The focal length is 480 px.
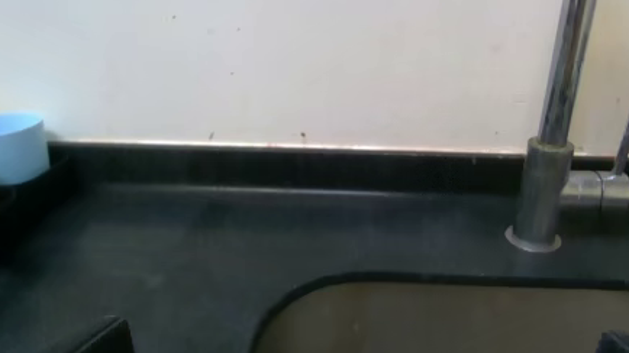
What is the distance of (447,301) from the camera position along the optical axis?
0.369m

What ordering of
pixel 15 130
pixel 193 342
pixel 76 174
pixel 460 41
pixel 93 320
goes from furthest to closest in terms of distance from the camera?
pixel 76 174, pixel 15 130, pixel 460 41, pixel 93 320, pixel 193 342

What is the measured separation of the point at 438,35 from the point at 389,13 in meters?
0.050

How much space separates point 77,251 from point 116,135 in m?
0.148

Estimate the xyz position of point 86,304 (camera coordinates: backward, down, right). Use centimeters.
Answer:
(-37.1, 9.6, -16.8)

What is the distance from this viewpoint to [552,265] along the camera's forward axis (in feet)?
1.221

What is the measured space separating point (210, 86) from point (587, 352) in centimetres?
42.5

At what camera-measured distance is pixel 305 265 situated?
39.4 cm

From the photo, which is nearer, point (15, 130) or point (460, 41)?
point (460, 41)

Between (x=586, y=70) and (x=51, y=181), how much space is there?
1.756ft

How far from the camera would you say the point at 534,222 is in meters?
0.386

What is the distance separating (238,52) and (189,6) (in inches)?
2.37

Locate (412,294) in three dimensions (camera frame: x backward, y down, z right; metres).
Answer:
(-0.370, 0.094, 0.079)

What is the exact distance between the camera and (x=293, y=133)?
0.502 metres

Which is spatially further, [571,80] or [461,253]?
[461,253]

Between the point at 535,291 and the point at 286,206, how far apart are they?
247mm

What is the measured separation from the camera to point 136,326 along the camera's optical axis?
0.345 metres

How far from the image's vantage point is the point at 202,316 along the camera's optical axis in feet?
1.147

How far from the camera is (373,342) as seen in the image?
0.379 m

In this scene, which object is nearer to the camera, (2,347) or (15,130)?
(2,347)

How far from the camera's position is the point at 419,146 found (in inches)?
19.11

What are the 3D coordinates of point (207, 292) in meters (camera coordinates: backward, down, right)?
(-0.373, 0.090, -0.080)

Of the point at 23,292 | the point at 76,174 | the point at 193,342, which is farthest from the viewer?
the point at 76,174
